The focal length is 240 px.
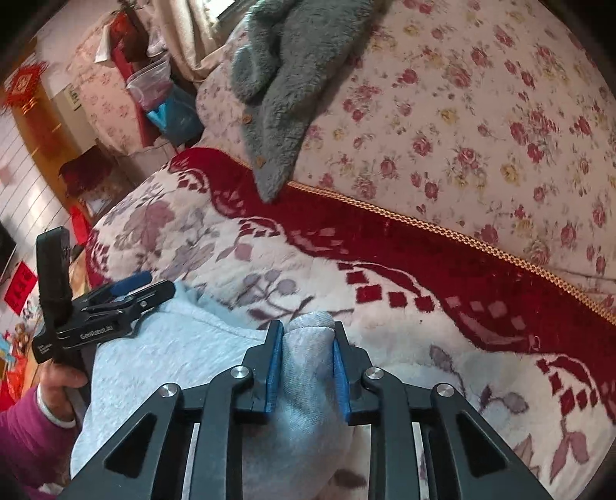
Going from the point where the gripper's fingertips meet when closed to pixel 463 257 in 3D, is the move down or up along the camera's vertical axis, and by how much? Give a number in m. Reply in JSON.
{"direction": "up", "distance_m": 0.045}

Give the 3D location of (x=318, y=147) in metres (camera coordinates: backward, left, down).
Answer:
(-0.365, -0.024, -0.197)

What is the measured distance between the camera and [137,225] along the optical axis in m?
0.46

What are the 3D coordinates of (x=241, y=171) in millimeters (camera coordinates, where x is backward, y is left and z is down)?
(-514, 150, -220)

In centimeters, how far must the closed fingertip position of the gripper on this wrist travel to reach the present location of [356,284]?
15.5

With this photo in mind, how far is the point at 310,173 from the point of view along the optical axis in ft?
1.29

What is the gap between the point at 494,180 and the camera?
19.4cm

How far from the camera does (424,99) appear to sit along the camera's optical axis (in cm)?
22.2

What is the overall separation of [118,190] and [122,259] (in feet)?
3.56

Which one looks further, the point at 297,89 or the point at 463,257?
the point at 297,89

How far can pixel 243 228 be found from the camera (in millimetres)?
456

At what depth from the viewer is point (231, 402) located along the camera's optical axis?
0.199 feet

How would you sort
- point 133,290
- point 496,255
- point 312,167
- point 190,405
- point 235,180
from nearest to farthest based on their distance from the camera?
point 190,405 < point 496,255 < point 133,290 < point 312,167 < point 235,180

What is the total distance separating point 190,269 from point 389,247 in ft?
1.08

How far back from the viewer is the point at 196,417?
0.06 metres

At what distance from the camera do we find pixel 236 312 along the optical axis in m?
0.28

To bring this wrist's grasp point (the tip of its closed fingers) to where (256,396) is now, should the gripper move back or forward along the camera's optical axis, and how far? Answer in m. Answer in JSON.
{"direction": "back", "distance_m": 0.062}

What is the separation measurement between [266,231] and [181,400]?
37.3 centimetres

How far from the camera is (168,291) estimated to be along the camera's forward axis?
0.20m

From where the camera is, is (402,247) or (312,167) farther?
(312,167)

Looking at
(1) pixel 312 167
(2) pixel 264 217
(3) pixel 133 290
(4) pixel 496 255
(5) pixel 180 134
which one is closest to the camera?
(4) pixel 496 255

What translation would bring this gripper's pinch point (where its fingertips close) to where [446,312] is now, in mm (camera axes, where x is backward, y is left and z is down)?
(-83, -147, 14)

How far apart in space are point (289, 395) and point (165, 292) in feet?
0.55

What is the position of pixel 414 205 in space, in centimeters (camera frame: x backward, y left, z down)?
(-28.2, -14.4, -7.9)

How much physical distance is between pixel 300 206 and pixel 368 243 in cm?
15.1

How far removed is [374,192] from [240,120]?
0.40 meters
